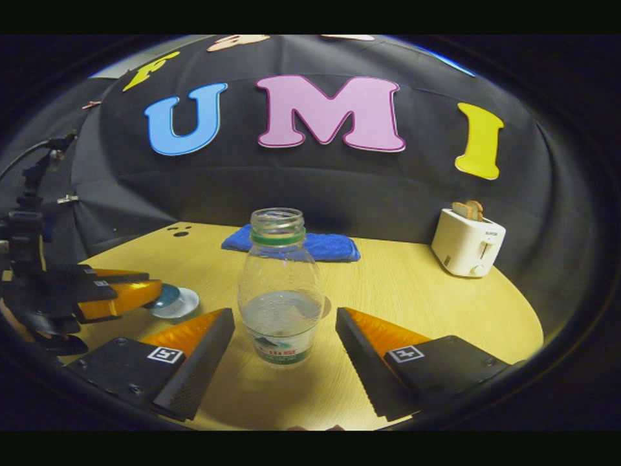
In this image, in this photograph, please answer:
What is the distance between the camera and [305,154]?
0.485m

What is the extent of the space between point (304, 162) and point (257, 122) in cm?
19.3

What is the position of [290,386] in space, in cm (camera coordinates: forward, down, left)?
(15.3, 19.8, 1.4)

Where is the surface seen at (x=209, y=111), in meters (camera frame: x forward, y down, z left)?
(0.409, -0.434, 0.279)

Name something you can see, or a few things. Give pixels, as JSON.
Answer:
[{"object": "water bottle", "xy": [279, 291]}]

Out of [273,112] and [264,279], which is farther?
[273,112]

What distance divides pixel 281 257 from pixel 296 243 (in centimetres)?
1.6

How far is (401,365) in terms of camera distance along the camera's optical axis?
0.058m

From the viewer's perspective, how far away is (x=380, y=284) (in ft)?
1.232

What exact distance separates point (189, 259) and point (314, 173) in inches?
16.45

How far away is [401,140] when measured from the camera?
0.413 m

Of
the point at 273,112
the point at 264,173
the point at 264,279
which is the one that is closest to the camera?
the point at 264,279

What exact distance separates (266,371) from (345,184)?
51.0 cm

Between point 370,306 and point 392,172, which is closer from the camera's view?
point 370,306

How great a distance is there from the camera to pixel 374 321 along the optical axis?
0.118m

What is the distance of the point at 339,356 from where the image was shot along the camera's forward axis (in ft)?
0.668

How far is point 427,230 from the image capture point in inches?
21.57

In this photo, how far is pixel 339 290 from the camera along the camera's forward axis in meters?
0.355
